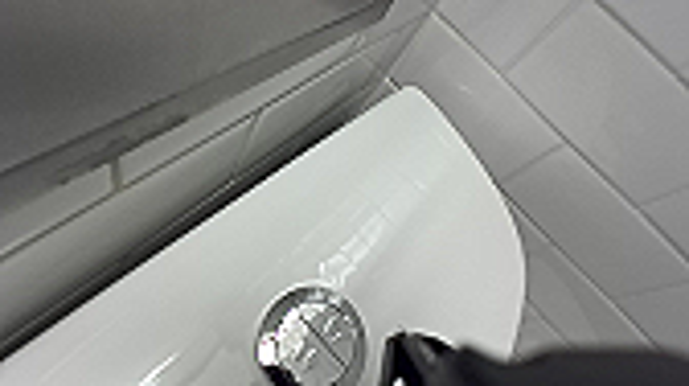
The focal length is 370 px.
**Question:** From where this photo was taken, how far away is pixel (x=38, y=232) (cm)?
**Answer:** Approx. 12.4 centimeters.

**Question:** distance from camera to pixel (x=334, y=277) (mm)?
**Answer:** Approx. 213 millimeters.

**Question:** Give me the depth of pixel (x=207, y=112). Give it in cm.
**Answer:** Approx. 15.0 centimeters.

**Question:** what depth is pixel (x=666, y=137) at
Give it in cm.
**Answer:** Approx. 26.0 centimeters.

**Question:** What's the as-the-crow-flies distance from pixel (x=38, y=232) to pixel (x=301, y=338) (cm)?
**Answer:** Approx. 12.2 centimeters.

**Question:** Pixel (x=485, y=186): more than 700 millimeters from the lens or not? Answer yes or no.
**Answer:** No.

